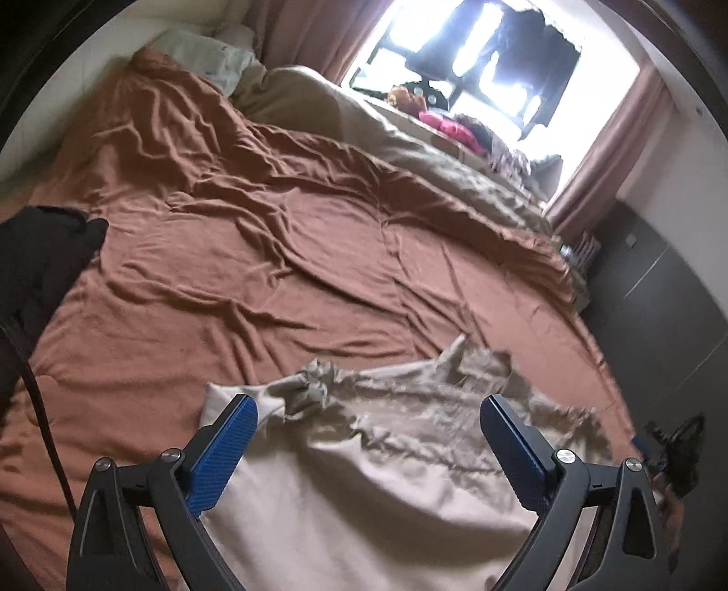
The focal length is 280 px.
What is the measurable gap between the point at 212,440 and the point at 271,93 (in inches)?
37.53

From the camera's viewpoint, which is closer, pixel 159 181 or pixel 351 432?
pixel 351 432

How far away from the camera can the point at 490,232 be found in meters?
0.740

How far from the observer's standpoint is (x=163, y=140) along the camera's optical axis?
0.354 m

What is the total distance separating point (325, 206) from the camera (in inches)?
21.36

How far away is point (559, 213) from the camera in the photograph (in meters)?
1.399

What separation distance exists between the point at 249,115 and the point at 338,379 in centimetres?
81.5

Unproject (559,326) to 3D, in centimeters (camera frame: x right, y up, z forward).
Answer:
(58.1, -3.3, 69.5)

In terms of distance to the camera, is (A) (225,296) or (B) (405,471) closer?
(B) (405,471)

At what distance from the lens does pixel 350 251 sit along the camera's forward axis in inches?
18.43

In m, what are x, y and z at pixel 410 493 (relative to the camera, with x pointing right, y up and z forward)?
(0.038, -0.153, 0.204)

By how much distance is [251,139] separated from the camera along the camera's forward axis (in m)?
0.504

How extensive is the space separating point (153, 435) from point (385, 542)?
207 mm

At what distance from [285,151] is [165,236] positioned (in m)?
0.411

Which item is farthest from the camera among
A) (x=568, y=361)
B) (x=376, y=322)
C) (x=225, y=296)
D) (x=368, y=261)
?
(x=568, y=361)

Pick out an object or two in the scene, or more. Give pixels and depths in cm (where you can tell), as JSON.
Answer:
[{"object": "large beige garment", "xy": [378, 459], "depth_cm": 22.7}, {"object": "dark cabinet", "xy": [655, 282]}, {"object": "bright window", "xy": [507, 94]}, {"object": "black cloth", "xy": [41, 255]}, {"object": "knotted drawstring", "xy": [314, 382], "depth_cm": 24.1}, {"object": "beige duvet", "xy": [437, 155], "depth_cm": 92.7}]

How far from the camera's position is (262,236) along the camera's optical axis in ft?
1.235

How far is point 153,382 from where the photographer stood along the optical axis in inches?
7.43
